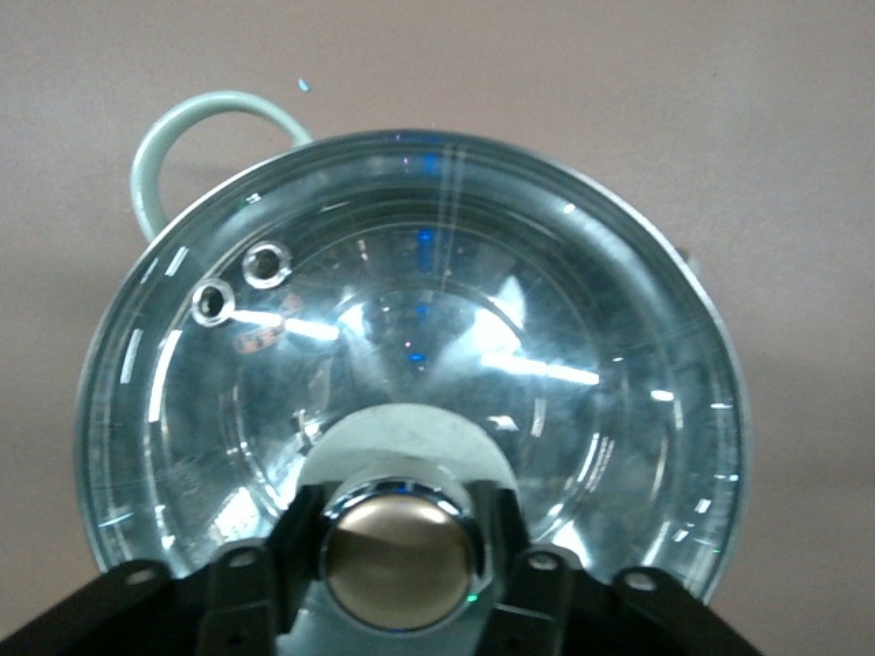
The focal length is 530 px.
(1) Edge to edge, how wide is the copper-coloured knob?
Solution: Approximately 3.8 centimeters.
